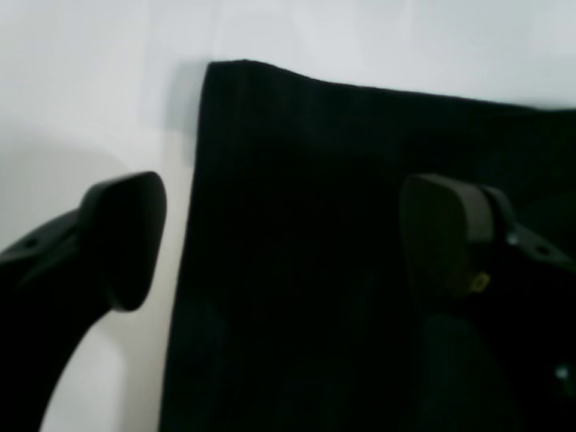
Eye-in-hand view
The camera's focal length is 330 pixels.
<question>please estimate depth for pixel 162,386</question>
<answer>0.142 meters</answer>
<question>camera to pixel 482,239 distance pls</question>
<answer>0.068 meters</answer>
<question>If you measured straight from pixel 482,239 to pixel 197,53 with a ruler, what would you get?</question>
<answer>0.150 meters</answer>
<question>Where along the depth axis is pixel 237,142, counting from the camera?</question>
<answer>0.151 meters</answer>
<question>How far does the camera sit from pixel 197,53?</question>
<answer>0.159 meters</answer>
